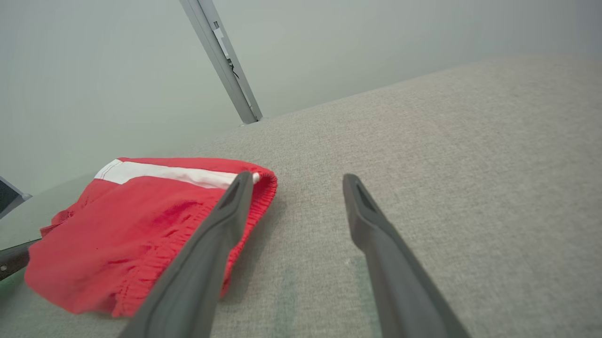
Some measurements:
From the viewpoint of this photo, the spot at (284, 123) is 33.4 cm away.
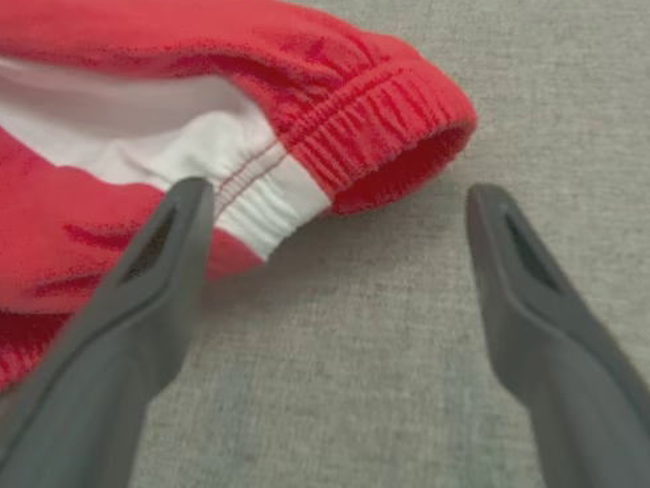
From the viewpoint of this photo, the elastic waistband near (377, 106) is 12.8 cm away.
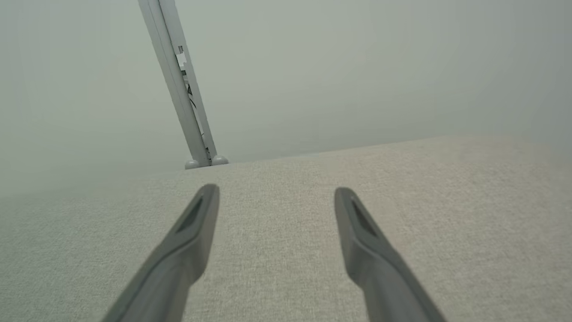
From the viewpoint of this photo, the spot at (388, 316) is 6.4 cm away.
